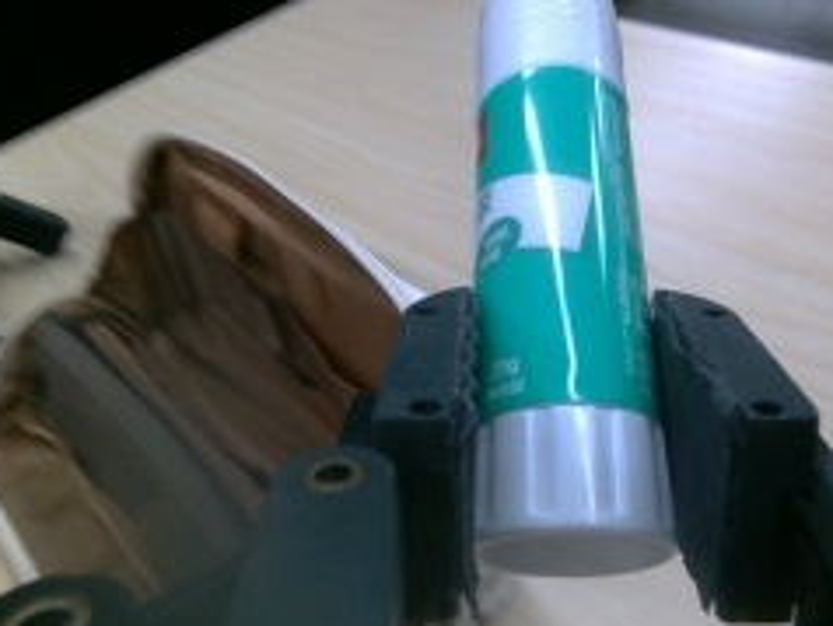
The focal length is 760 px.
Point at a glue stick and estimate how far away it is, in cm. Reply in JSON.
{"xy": [572, 456], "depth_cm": 8.3}
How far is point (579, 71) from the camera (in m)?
0.129
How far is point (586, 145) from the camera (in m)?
0.114
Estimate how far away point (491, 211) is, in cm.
11.0
